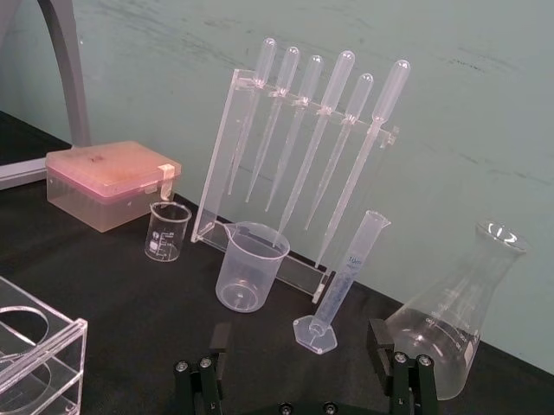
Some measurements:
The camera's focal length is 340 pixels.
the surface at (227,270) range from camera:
305 mm
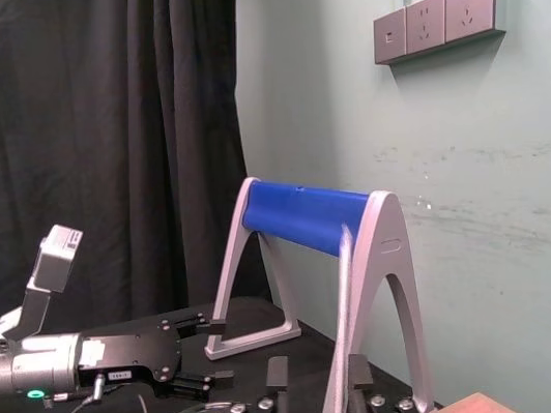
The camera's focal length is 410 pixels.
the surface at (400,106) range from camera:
833 mm
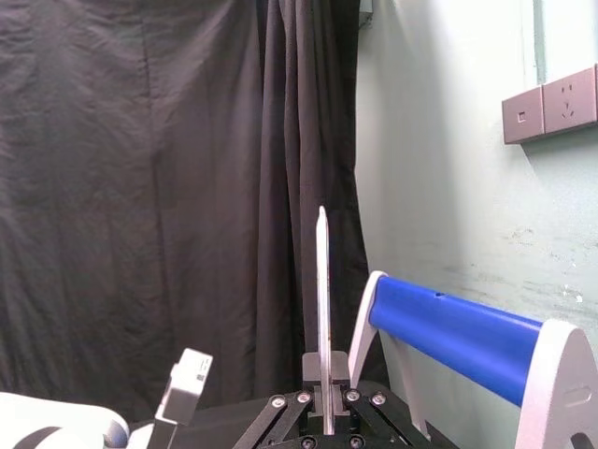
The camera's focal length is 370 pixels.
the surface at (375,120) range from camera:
1245 mm
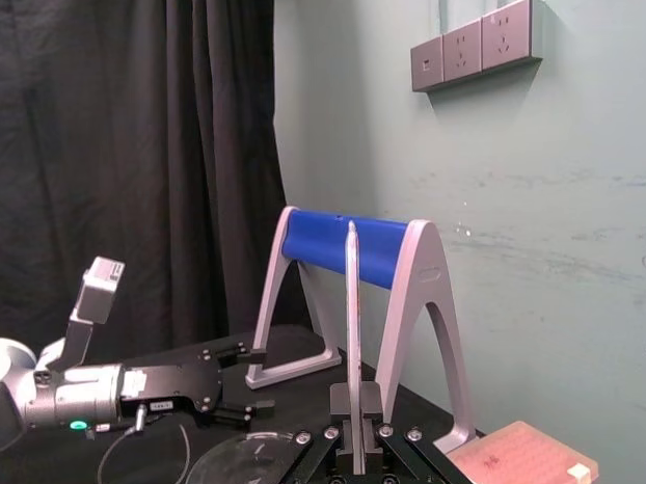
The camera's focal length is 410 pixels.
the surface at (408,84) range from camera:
889 mm
